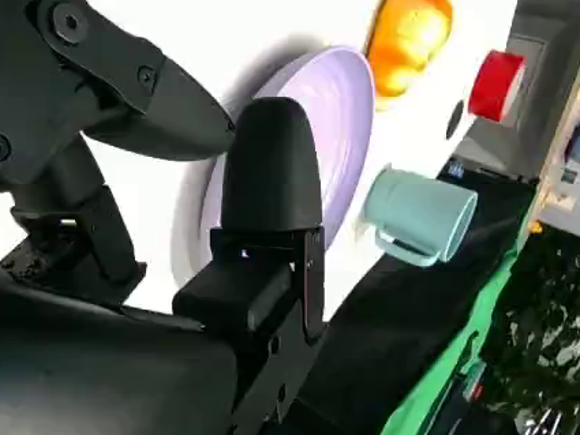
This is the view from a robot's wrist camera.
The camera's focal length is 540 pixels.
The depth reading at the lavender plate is 16.1 inches.
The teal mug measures 4.4 inches across.
